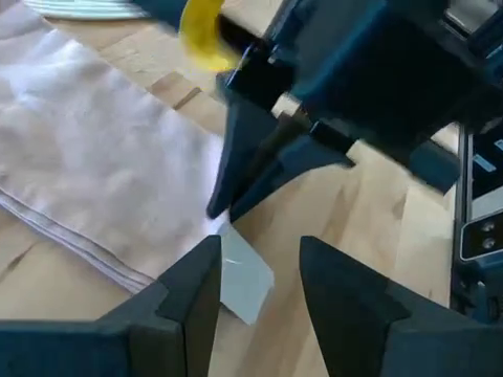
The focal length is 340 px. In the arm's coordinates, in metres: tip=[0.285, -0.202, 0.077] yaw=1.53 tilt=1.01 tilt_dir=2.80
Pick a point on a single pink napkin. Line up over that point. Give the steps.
Single pink napkin: at (47, 136)
Where the gripper would land: (174, 316)
Error right in the picture ≈ -0.087 m
Error up in the picture ≈ 0.092 m
Picture right, in the arm's axes = (cos(yaw), sin(yaw)) = (cos(1.53), sin(1.53)) = (0.041, 0.999)
Picture up, in the arm's axes = (-sin(yaw), cos(yaw)) = (-0.999, 0.041)
Move = error right * picture right + error up * picture up = -0.087 * (0.041, 0.999) + 0.092 * (-0.999, 0.041) = (-0.095, -0.083) m
Goal = tip + move = (0.285, -0.202) + (-0.095, -0.083) = (0.190, -0.285) m
Length of the move = sqrt((-0.095)^2 + (-0.083)^2) = 0.126 m
Lined up before the move (within 0.02 m)? 0.126 >= 0.02, so no
